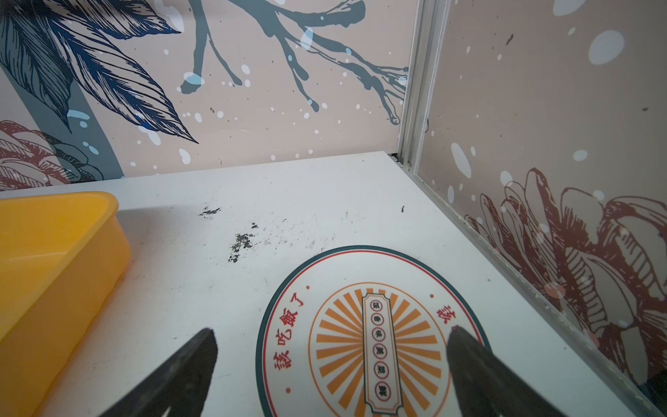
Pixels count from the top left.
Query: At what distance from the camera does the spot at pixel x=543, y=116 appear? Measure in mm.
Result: 250 mm
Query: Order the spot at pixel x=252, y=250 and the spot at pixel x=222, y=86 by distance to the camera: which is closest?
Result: The spot at pixel x=252, y=250
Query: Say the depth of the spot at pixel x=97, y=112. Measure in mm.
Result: 390 mm
